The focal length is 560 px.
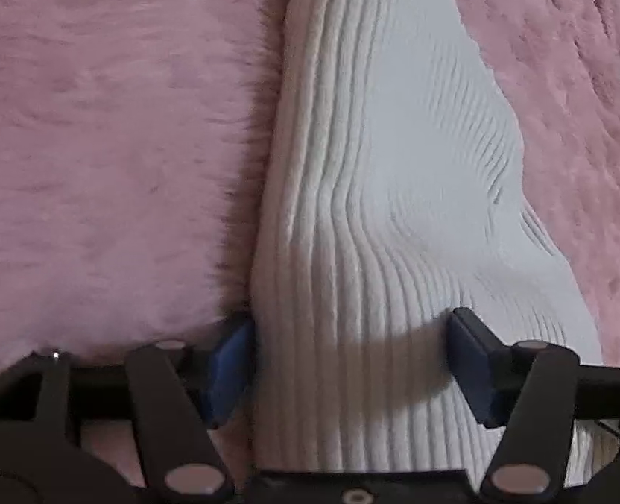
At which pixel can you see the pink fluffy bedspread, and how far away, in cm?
[8,34], 8.6 cm

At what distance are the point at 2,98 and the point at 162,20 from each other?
45 mm

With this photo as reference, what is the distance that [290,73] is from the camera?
0.141 m

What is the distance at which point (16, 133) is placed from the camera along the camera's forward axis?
3.52 inches

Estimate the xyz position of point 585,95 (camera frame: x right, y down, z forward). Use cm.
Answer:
(32.9, -18.3, 59.2)

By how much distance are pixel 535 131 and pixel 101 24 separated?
335 mm

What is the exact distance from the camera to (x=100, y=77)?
0.337 ft

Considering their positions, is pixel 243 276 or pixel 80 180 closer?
pixel 80 180

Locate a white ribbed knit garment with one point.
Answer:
(381, 162)

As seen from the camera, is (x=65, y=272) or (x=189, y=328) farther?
(x=189, y=328)

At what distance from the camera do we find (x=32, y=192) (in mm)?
93

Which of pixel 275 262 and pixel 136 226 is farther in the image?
pixel 275 262

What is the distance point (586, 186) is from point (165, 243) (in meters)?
0.469

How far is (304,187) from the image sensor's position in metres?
0.135

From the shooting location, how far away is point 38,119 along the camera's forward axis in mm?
92

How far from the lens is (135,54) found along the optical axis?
0.110 m

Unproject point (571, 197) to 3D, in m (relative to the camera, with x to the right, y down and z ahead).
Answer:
(0.214, -0.042, 0.423)

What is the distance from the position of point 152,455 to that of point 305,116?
0.306 ft

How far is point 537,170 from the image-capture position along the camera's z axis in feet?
1.150
